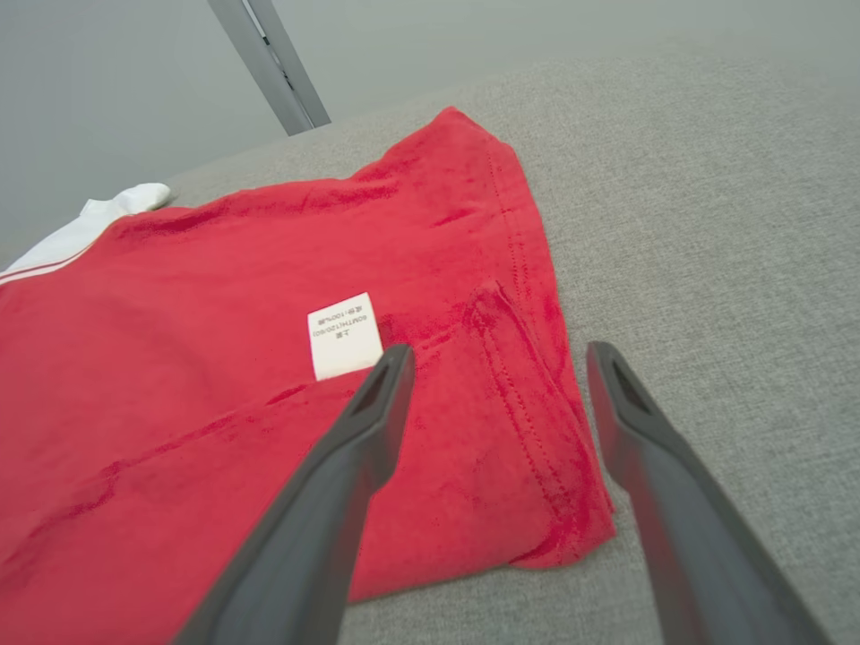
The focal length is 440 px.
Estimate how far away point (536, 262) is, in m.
0.196
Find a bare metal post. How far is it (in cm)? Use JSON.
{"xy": [270, 63], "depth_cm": 61.6}
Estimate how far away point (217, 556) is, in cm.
14.8
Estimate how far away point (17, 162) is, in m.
0.661
